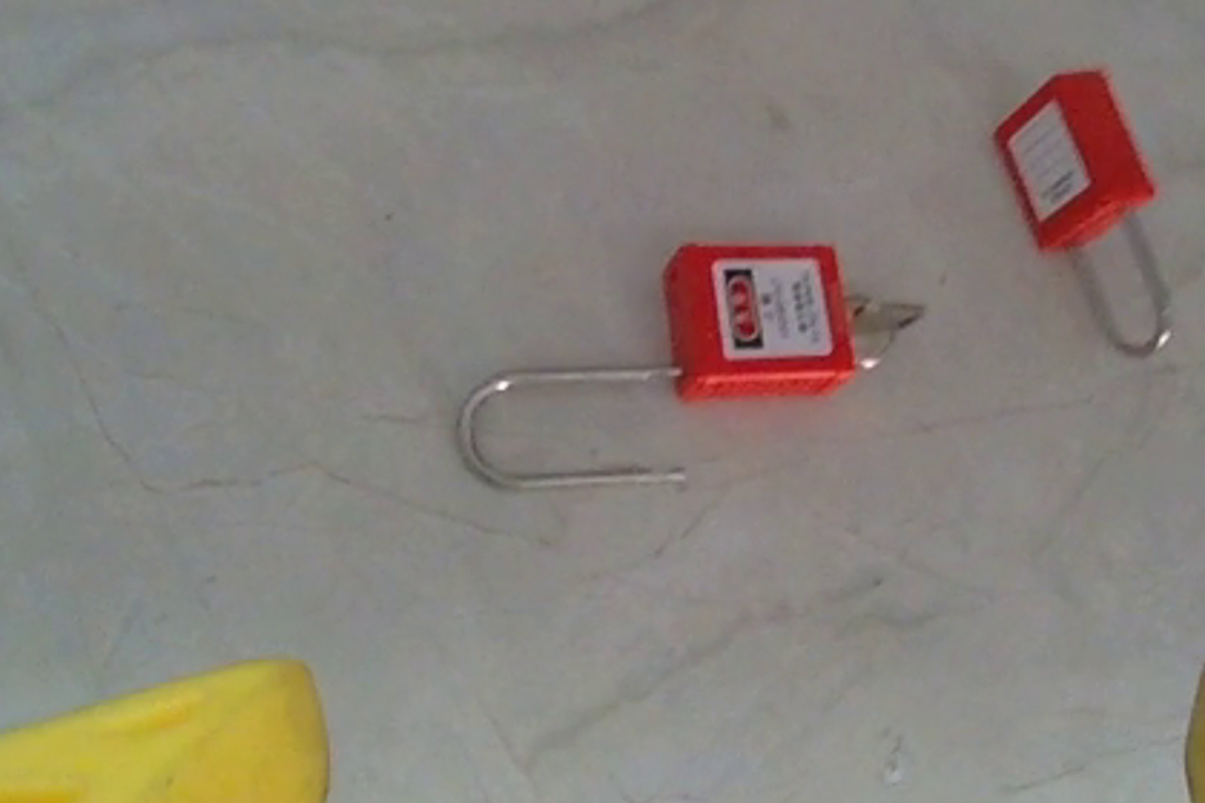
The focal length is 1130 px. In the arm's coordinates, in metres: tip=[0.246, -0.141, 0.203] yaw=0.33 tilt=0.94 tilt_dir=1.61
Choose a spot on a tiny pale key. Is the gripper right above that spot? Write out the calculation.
Tiny pale key: pixel (887, 319)
Spot straight below the gripper: (448, 783)
Gap right in the image ≈ 0.108 m
Gap up in the image ≈ 0.123 m
Image right, in the arm's axes = (cos(yaw), sin(yaw)) = (cos(0.33), sin(0.33)) = (0.946, 0.324)
Image up, in the arm's axes = (-sin(yaw), cos(yaw)) = (-0.324, 0.946)
Move = gap right · image right + gap up · image up = 0.108 · (0.946, 0.324) + 0.123 · (-0.324, 0.946) = (0.062, 0.151) m
New position = tip + move = (0.246, -0.141) + (0.062, 0.151) = (0.308, 0.010) m
Length of the move = √(0.062² + 0.151²) = 0.163 m
Lined up (within 0.02 m)? 0.163 ≥ 0.02, so no
